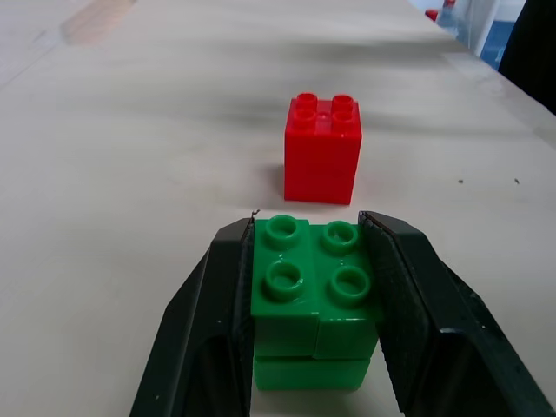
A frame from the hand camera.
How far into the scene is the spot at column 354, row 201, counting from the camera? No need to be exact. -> around 16 cm
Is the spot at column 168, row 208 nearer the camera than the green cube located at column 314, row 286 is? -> nope
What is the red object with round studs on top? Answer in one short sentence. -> It is a block made of red toy building bricks.
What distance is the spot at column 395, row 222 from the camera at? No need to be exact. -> around 9 cm
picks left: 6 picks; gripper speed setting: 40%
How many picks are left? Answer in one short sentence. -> There are 6 picks left.
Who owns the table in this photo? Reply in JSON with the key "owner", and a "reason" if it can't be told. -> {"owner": null, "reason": "A photo can't show who owns the table."}
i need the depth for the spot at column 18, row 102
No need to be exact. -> around 22 cm
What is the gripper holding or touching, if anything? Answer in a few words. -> a green toy brick block
